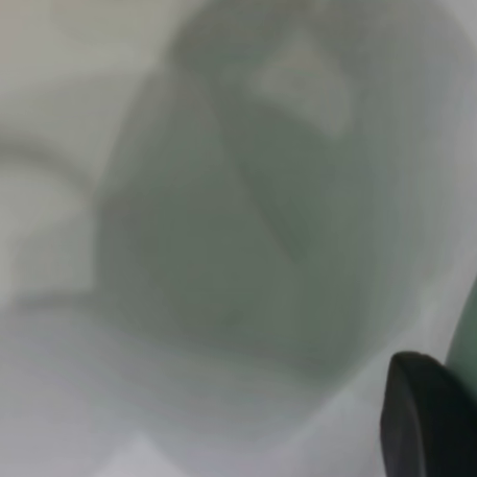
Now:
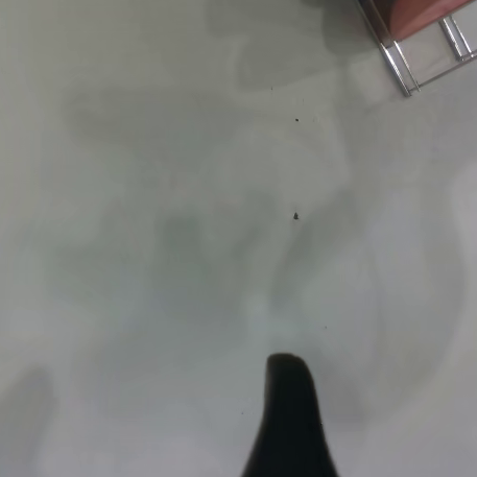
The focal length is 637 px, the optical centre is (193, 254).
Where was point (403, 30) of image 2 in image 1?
out of view
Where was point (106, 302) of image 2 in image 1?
[255, 147]
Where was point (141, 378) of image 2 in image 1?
[286, 268]
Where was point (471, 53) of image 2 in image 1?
out of view
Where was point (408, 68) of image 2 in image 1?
out of view
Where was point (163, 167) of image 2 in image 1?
out of view
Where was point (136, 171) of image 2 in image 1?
out of view
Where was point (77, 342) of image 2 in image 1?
[209, 204]
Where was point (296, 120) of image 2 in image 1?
out of view
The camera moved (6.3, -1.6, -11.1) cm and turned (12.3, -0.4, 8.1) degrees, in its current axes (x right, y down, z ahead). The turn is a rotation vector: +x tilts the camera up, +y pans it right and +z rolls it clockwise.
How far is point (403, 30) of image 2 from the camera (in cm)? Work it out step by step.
In image 1: out of view, so can't triangulate
Estimated depth ≈ 42.9 cm
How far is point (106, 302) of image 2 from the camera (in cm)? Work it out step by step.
In image 1: (255, 147)
Lens distortion: small
Corrected for the turn = (255, 147) rotated by (-12.3, 0.4, -8.1) degrees = (253, 276)
Parallax in x = 253 - 106 = 147 px
Pixels from centre = 253 - 193 = 60 px
Depth = (focal length × move right - pixels from centre × move ahead) / parallax = (637 × 6.3 - 60 × (-11.1)) / 147 = (4013.1 - (-666)) / 147 = 4679.1 / 147 = 31.8 cm
